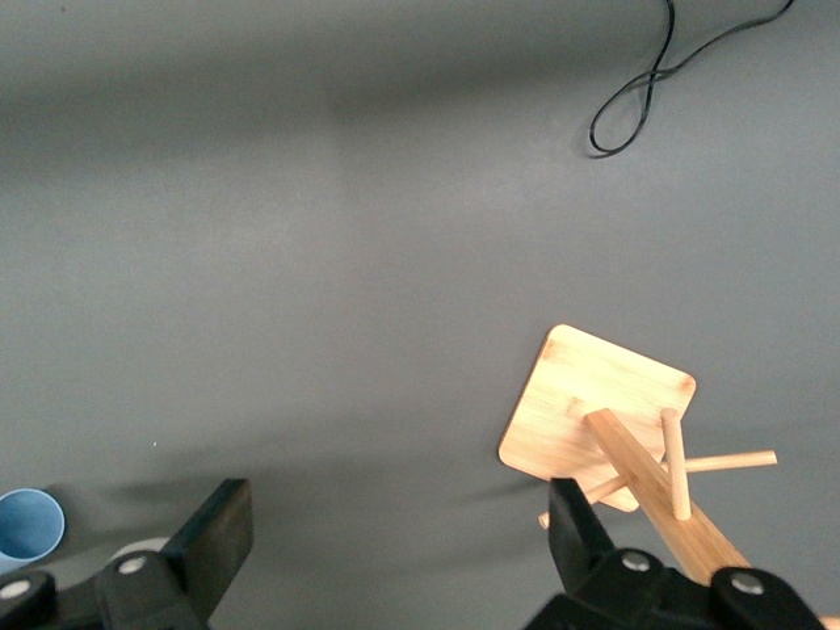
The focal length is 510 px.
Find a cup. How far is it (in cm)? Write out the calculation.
Position in the image: (26, 524)
Endpoints: (33, 488), (33, 563)
Span in the image = 563 − 488 = 75 px
Actual span ≈ 8.0 cm
Distance = focal length × actual span ÷ span in the image = 510 × 8.0 ÷ 75 = 54.4 cm
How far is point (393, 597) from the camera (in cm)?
57.9
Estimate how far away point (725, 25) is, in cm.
48.3
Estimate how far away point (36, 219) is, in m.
0.545
